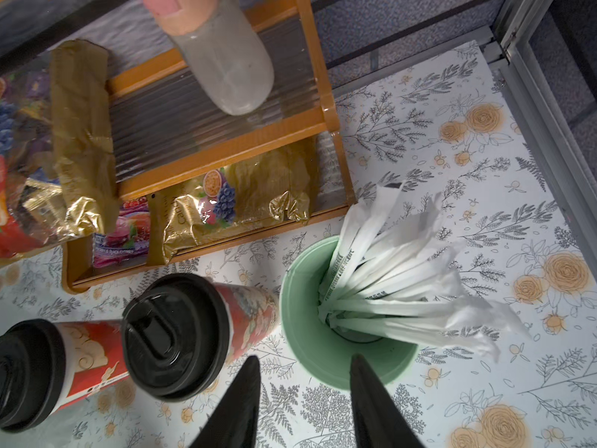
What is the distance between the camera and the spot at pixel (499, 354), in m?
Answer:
0.275 m from the camera.
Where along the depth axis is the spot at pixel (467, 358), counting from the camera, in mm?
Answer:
That's 283 mm.
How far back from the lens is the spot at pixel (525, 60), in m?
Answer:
0.360 m or so.
